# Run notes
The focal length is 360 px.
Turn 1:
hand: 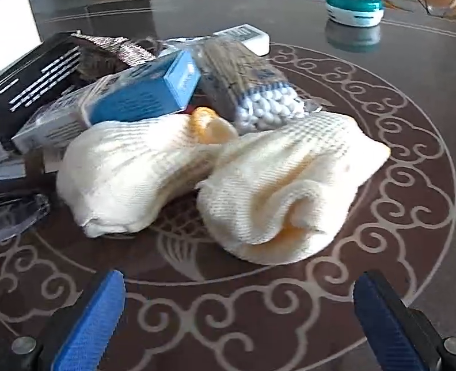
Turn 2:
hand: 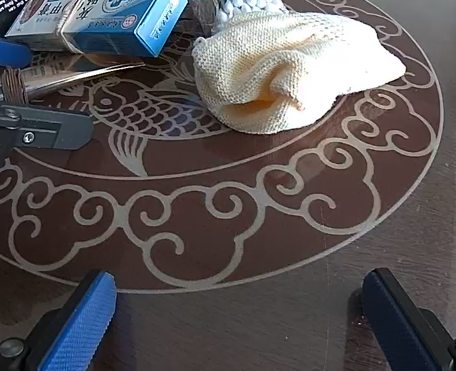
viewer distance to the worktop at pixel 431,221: 13 cm.
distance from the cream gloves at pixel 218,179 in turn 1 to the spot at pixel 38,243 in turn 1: 11 cm.
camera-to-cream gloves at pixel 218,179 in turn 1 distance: 15 cm.
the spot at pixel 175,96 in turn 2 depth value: 18 cm.
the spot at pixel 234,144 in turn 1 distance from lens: 17 cm.
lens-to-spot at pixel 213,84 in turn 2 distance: 15 cm.
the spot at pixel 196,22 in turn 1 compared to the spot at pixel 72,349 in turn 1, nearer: The spot at pixel 72,349 in turn 1.
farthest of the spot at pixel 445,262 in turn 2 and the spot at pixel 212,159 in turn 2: The spot at pixel 212,159 in turn 2.
